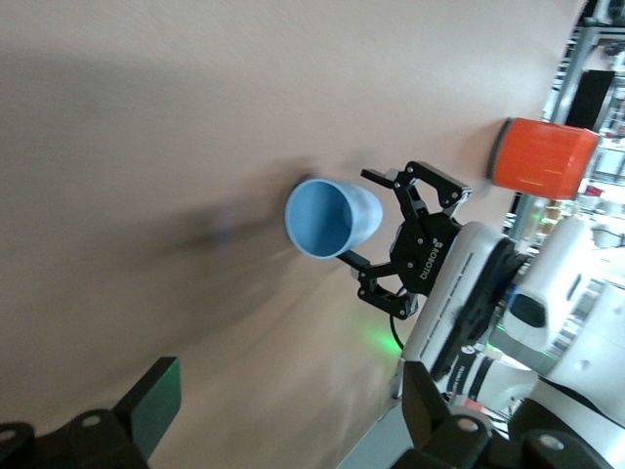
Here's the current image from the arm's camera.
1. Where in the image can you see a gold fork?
I can't answer that: there isn't a gold fork in the photo.
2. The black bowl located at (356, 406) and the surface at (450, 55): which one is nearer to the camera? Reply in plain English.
No black bowl in view, so I can't say.
